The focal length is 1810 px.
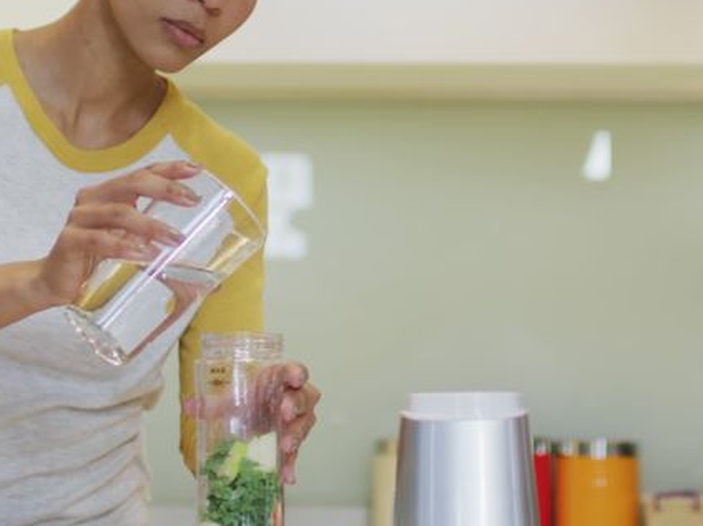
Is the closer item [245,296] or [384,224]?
[245,296]

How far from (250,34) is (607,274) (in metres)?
0.78

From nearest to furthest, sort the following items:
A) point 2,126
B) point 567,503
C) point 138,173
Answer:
point 138,173 → point 2,126 → point 567,503

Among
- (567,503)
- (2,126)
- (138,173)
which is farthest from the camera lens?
(567,503)

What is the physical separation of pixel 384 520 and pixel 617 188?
698 mm

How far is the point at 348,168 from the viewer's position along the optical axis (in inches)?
123

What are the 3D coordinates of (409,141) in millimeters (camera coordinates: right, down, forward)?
(100, -208, 3109)

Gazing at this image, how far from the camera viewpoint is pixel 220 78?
2.85m

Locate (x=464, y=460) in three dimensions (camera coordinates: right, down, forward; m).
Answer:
(0.07, 0.13, 1.16)

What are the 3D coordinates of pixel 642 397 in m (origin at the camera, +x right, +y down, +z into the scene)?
(0.49, 0.23, 3.06)

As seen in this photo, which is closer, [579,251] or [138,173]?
[138,173]

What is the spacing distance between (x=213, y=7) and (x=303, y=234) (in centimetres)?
149

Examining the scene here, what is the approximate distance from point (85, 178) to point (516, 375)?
1.44 meters

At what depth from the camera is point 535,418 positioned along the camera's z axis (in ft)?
10.0

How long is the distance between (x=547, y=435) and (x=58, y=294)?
6.23 feet

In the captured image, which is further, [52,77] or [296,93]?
[296,93]

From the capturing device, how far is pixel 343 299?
3.09 meters

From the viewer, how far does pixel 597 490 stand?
2.88m

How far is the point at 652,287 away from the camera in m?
3.08

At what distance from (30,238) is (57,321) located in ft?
0.28

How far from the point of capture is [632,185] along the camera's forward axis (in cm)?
309

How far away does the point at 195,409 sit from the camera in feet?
4.23

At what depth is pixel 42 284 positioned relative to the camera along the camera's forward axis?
125 centimetres
